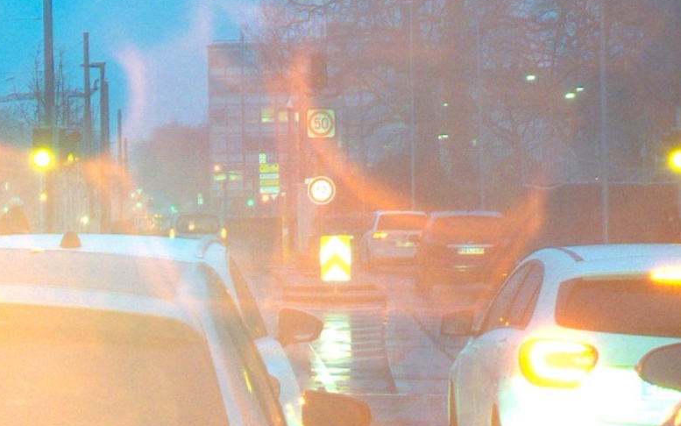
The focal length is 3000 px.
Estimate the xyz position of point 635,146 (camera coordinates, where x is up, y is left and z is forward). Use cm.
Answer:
(30, -135, 1384)

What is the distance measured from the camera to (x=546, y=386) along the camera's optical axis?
45.7 ft

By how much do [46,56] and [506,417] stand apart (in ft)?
60.5

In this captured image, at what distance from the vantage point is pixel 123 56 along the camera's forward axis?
31.8 metres

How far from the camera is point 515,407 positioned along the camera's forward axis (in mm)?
13952

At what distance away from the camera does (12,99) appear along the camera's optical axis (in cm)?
3171

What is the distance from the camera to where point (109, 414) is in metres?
5.21

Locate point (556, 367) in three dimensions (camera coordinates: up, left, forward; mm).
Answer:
(-710, -995, 13915)

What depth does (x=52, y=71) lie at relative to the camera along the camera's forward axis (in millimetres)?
31763

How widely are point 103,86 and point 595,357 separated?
1854 cm

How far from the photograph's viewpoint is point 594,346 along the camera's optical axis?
45.4ft

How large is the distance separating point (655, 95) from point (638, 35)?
29 centimetres

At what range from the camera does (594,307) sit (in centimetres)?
1383

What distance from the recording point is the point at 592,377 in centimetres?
1385

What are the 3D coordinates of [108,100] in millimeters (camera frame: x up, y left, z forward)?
(1184, 2454, 31687)
